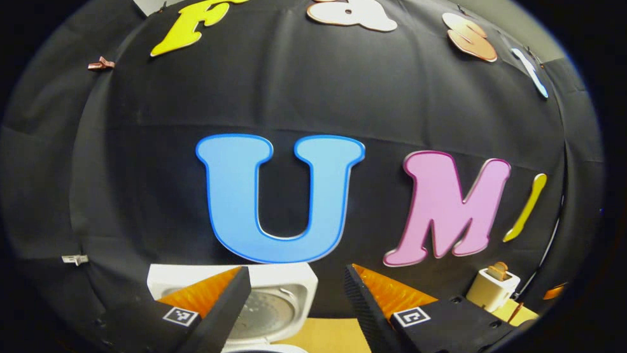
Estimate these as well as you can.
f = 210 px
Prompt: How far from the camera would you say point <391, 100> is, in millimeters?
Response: 382 millimeters

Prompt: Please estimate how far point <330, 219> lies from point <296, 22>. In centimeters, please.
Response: 54 centimeters

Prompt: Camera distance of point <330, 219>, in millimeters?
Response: 405 millimeters

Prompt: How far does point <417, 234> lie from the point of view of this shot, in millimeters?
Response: 416 millimeters

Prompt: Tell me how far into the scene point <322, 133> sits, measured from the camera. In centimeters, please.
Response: 39 centimeters

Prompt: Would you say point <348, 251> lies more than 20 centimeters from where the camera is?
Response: yes

